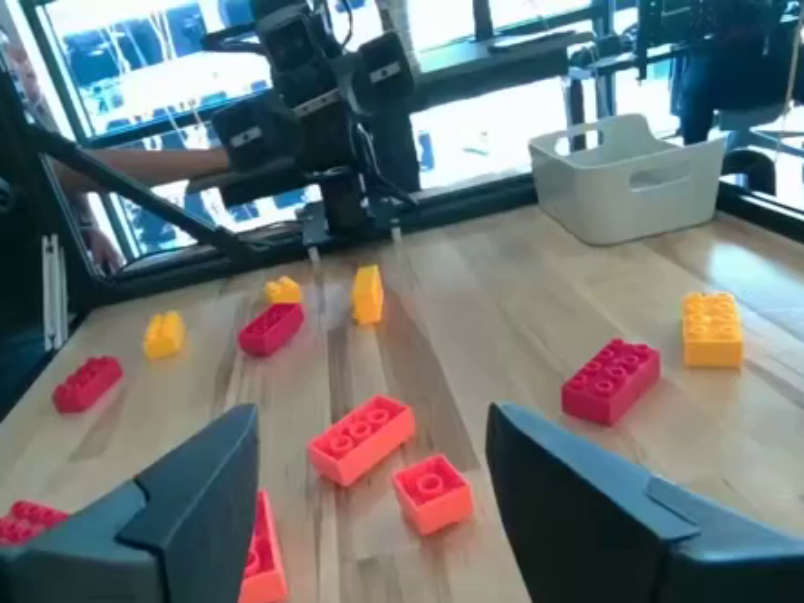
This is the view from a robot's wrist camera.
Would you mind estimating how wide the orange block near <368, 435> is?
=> 3.6 centimeters
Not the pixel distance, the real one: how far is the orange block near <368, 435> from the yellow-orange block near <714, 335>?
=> 23.0 centimeters
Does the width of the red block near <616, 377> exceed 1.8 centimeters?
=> Yes
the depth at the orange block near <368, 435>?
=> 36.0 centimeters
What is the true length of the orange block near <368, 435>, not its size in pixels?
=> 6.9 centimeters
